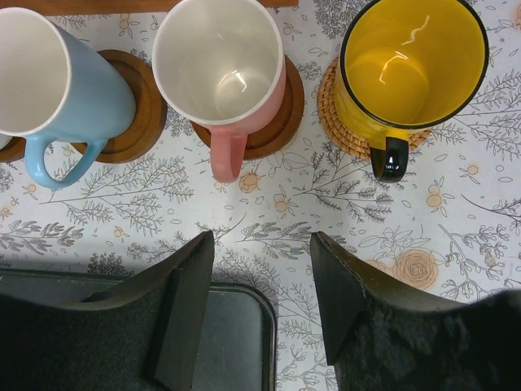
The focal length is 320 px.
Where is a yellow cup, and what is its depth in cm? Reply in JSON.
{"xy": [411, 68], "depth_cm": 27.0}
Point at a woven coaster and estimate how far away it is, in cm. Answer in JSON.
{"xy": [350, 142], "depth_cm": 28.7}
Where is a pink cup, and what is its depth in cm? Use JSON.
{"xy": [220, 65], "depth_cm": 27.1}
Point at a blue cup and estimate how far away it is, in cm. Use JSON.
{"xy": [59, 79], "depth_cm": 26.8}
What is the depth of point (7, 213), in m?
0.339
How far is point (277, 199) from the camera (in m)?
0.303
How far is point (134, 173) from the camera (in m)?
0.320
